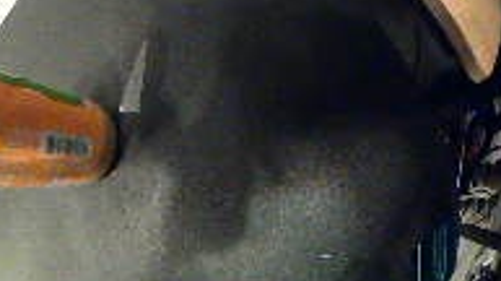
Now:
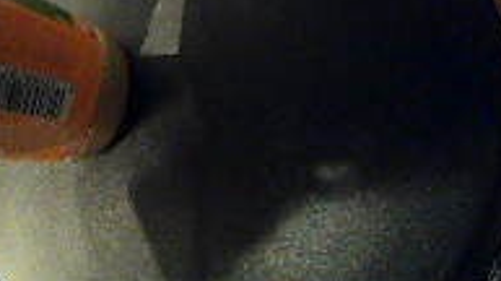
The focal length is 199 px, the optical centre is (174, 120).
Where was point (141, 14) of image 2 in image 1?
[120, 85]
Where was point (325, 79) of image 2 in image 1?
[217, 130]
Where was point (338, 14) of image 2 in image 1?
[229, 91]
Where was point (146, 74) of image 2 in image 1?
[126, 126]
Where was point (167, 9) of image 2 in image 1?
[136, 85]
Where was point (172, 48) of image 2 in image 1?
[139, 111]
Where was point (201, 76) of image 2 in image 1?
[154, 129]
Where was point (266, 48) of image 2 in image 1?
[187, 114]
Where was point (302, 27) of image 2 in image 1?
[207, 101]
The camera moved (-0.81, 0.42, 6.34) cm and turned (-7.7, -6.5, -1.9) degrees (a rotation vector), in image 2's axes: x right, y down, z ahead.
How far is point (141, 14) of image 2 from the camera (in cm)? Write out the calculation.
In image 1: (120, 85)
Lens distortion: too large to triangulate
Depth by eye ≈ 9.6 cm
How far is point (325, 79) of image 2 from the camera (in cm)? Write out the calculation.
In image 1: (217, 130)
Lens distortion: too large to triangulate
Depth by eye ≈ 5.2 cm
